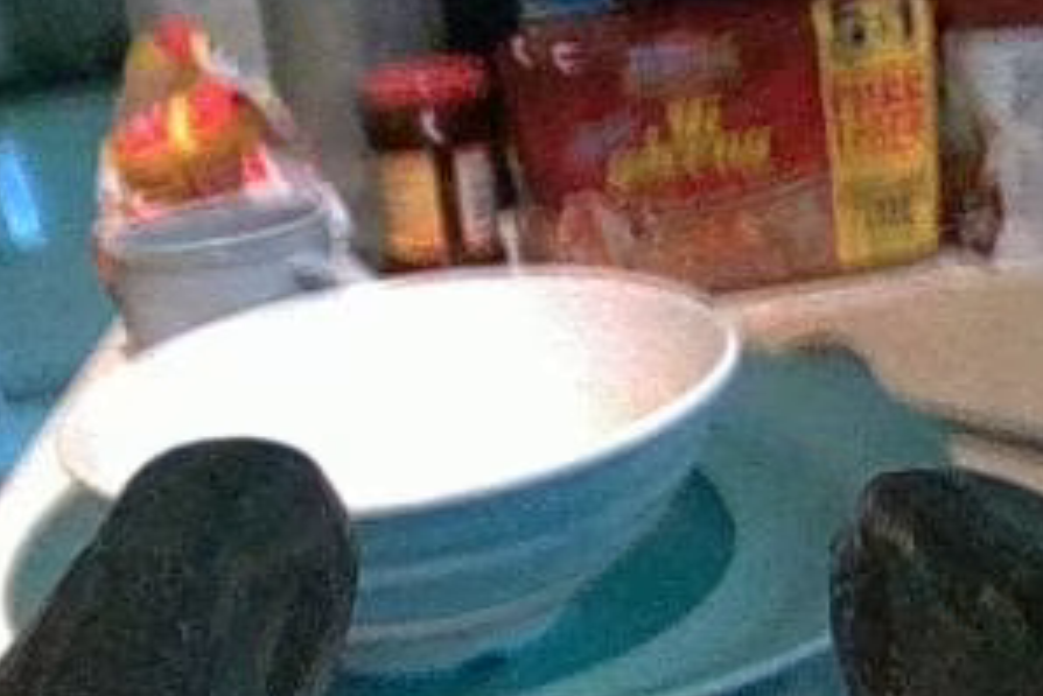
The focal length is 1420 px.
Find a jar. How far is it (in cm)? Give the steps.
Position in the image: (428, 106)
Edge pixels: (374, 165), (496, 159)
Size in pixels = √((496 − 374)² + (165 − 159)²) = 122 px
Actual size ≈ 5.4 cm
Distance = focal length × actual size ÷ size in pixels = 1420 × 5.4 ÷ 122 = 62.9 cm
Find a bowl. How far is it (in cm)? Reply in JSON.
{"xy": [505, 421], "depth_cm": 37.6}
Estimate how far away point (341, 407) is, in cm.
38.2
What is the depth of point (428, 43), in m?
0.671
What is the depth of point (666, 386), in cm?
34.3
